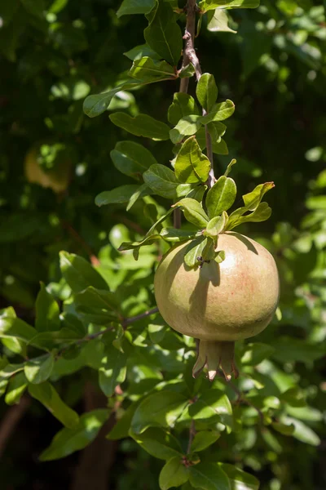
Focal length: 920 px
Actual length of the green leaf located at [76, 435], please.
63 mm
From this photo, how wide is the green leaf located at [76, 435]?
19 mm
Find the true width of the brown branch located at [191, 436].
3 mm
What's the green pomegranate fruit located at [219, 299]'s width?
81 mm
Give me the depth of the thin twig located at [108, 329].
625 mm
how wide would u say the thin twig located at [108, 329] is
3 mm
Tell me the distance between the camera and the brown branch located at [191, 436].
617 mm
